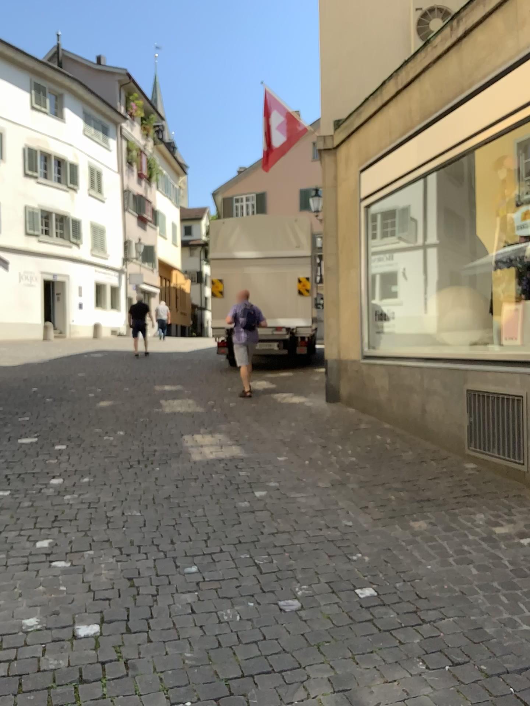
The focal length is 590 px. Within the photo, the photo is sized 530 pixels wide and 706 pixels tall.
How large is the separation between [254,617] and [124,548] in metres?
1.05

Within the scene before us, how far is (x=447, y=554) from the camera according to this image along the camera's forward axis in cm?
343

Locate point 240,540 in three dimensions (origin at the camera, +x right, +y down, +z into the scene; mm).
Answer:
(-157, 1150, 3594)

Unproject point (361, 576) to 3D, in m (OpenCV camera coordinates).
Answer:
(0.51, 1.20, 3.16)

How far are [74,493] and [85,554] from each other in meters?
1.12

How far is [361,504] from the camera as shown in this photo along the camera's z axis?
4219 mm

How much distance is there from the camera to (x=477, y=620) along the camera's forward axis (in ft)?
8.96

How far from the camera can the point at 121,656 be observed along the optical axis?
7.85ft

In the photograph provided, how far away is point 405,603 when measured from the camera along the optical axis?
2871 millimetres

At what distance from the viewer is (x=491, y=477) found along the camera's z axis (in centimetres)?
478

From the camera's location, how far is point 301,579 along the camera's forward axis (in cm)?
311

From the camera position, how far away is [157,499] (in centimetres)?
432

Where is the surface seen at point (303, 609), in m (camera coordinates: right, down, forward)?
(0.18, 1.23, 2.81)

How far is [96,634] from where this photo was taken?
2.54 meters
